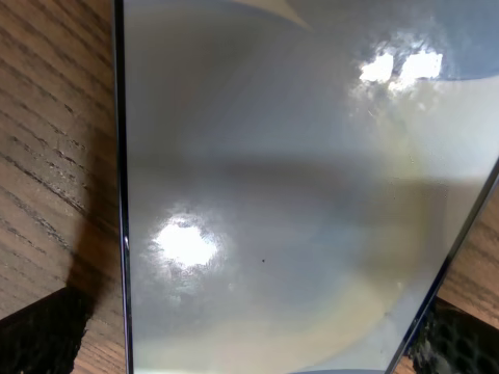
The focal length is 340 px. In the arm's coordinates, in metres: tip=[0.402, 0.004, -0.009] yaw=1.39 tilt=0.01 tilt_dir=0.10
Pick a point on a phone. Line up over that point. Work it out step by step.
Phone: at (322, 117)
Where the gripper would land: (245, 306)
Error right in the image: about 0.016 m
Error up in the image: about 0.054 m
Image right, in the arm's axes = (cos(yaw), sin(yaw)) = (cos(1.39), sin(1.39)) = (0.180, 0.984)
Image up, in the arm's axes = (-sin(yaw), cos(yaw)) = (-0.984, 0.180)
Move = error right * image right + error up * image up = 0.016 * (0.180, 0.984) + 0.054 * (-0.984, 0.180) = (-0.050, 0.025) m
Target = tip + move = (0.402, 0.004) + (-0.050, 0.025) = (0.352, 0.029) m
Distance to move = sqrt((-0.050)^2 + 0.025^2) = 0.056 m
Lined up before moving (within 0.02 m)? 0.056 >= 0.02, so no
